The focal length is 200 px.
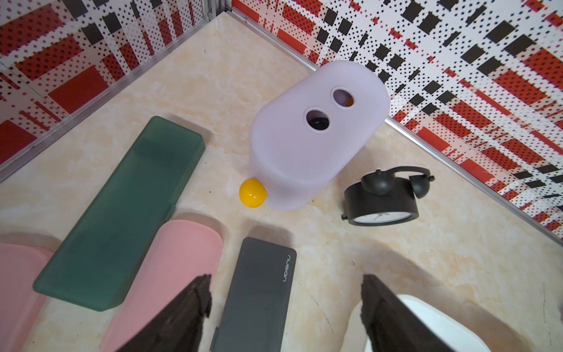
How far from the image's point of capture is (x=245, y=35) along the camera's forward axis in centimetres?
37.3

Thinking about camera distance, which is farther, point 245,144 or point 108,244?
point 245,144

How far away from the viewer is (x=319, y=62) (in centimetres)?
42.4

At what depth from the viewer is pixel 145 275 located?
220mm

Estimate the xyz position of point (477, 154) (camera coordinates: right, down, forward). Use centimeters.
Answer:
(40.0, -3.8, 41.0)

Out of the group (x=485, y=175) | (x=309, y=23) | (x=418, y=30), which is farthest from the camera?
(x=485, y=175)

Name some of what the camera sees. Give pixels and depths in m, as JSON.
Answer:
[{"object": "black pencil case", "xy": [256, 297], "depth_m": 0.217}]

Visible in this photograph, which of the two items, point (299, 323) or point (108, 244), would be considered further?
point (299, 323)

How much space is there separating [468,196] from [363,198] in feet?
0.95

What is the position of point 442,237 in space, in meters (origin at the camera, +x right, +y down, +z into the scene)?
(0.267, 0.101, 0.334)

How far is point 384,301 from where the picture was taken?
2.96 inches

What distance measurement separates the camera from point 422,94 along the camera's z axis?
1.241ft

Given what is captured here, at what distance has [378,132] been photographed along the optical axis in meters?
0.38

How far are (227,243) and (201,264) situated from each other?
3.6cm

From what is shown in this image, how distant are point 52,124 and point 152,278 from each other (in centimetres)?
26.2

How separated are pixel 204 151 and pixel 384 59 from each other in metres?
0.35

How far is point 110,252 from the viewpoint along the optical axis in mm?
201

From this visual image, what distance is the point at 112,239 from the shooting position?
205 mm
